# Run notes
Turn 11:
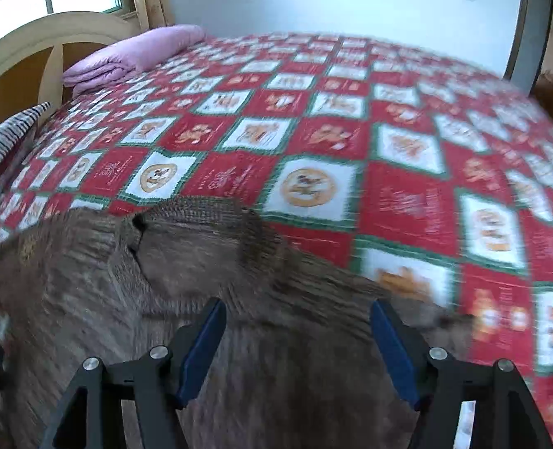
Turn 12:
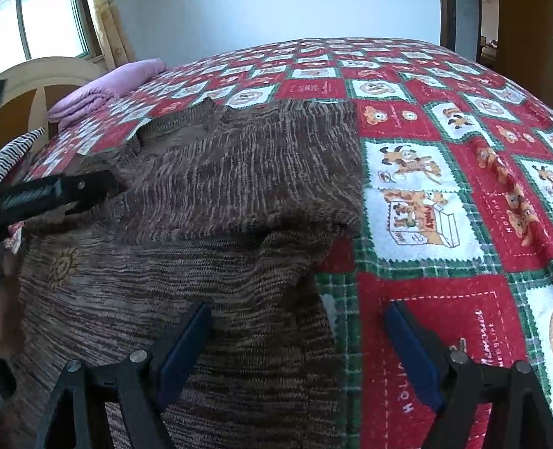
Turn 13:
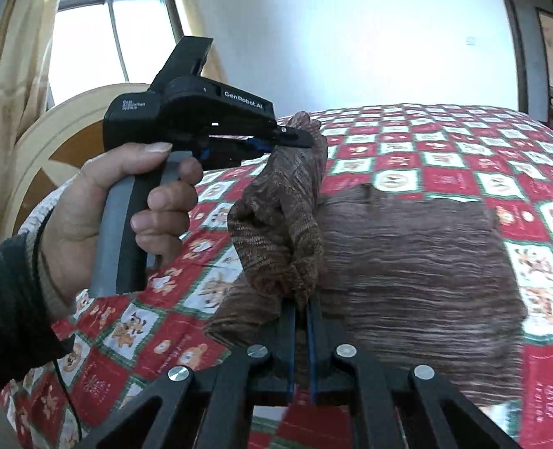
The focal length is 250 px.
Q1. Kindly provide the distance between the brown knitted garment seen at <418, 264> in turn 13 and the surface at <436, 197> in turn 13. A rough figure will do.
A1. ~15 cm

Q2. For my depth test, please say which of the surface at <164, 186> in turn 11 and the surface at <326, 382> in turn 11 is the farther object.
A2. The surface at <164, 186> in turn 11 sits farther back.

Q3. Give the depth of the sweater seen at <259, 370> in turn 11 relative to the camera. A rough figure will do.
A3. 14 cm.

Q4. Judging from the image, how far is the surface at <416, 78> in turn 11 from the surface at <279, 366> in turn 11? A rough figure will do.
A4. They're about 60 cm apart.

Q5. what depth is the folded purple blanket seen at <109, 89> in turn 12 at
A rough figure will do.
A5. 77 cm.

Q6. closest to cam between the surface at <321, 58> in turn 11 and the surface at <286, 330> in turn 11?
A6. Looks like the surface at <286, 330> in turn 11.

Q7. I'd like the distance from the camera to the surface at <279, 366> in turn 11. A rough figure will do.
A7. Roughly 13 cm from the viewpoint.

